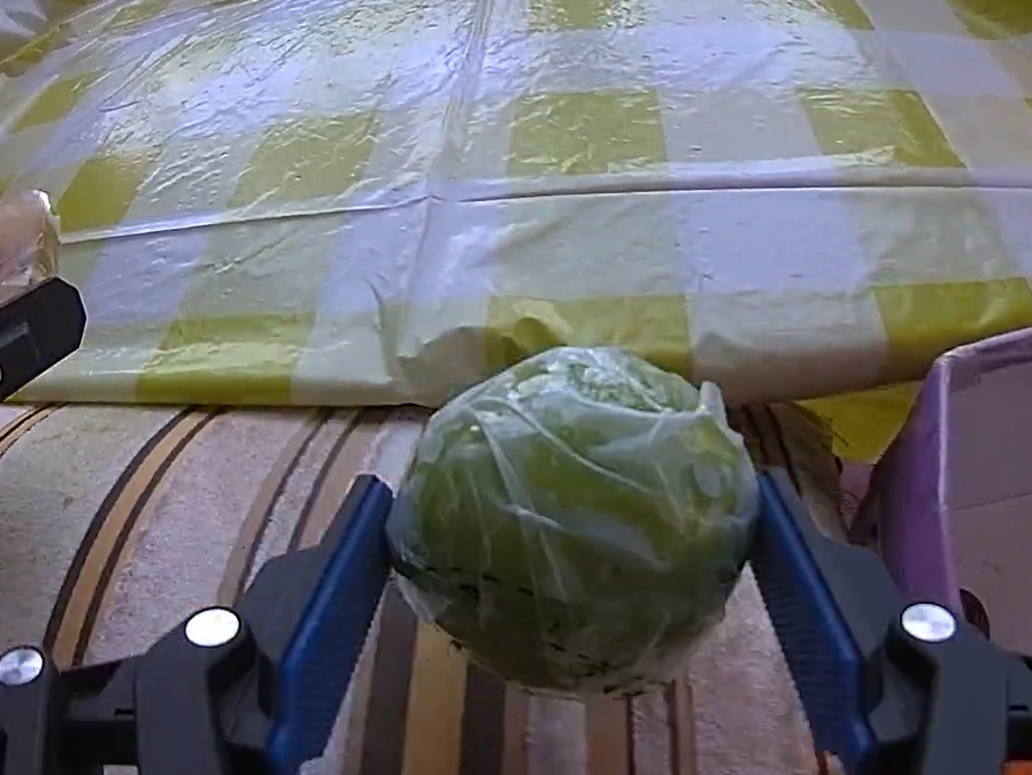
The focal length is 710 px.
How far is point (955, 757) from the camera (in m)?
0.052
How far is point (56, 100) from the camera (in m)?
0.352
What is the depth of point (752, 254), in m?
0.211
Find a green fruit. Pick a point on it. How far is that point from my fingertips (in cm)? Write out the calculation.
Where the fingertips would meet: at (578, 508), depth ≈ 12.9 cm
Green fruit: at (572, 518), depth ≈ 9.3 cm
Ahead = object depth − fingertip depth = 9.3 − 12.9 = -3.6 cm
Right of the fingertips ≈ -0.1 cm
Down from the fingertips ≈ -0.9 cm
Distance = √(ahead² + right² + down²) = √((-3.6)² + (-0.1)² + (-0.9)²) = 3.7 cm
